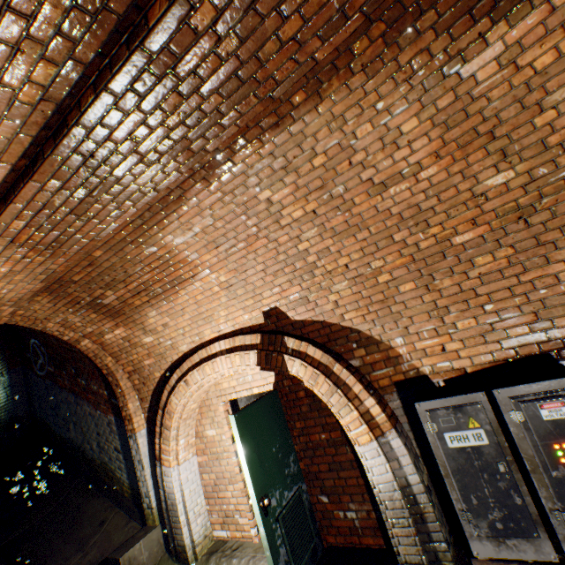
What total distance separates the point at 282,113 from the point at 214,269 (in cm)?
204

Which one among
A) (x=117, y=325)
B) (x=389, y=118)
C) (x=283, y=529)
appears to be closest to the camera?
(x=389, y=118)

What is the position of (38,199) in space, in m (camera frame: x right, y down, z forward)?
(-1.83, -0.62, 2.11)

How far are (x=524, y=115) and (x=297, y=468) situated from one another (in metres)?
4.50

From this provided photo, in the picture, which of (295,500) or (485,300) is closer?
(485,300)

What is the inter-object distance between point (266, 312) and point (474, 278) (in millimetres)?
2405

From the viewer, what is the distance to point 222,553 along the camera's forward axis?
428 centimetres

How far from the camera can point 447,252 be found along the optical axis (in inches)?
112

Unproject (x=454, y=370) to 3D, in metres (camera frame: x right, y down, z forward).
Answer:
(1.80, 0.92, 2.97)

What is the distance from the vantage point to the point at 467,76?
1.99 m

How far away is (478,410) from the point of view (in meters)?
2.43

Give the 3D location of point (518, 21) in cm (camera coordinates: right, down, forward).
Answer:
(145, -161, 174)

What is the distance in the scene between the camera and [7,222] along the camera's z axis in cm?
224

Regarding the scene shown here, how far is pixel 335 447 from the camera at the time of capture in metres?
3.75

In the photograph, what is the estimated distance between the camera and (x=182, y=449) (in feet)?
15.2

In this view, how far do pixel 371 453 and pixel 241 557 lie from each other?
280 cm

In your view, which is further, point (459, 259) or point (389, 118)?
point (459, 259)

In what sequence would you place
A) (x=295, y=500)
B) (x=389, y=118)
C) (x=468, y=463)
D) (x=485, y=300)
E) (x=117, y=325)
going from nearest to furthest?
(x=389, y=118)
(x=468, y=463)
(x=485, y=300)
(x=295, y=500)
(x=117, y=325)

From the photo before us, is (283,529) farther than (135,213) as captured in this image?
Yes

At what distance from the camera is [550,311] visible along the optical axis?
253 centimetres

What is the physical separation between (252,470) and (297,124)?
11.7 ft

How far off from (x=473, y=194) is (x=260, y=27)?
2184mm

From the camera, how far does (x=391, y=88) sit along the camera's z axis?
2070mm
